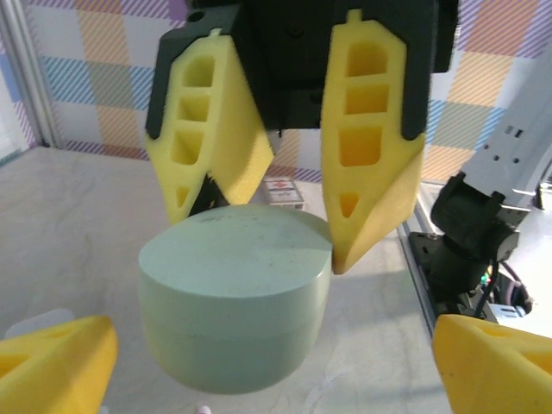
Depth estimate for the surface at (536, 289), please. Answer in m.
0.466

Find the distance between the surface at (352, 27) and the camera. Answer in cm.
8.9

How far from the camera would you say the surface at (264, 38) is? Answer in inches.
4.8

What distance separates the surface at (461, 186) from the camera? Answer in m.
0.382

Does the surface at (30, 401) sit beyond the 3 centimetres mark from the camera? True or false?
true

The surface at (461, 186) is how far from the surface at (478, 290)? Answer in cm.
14.7

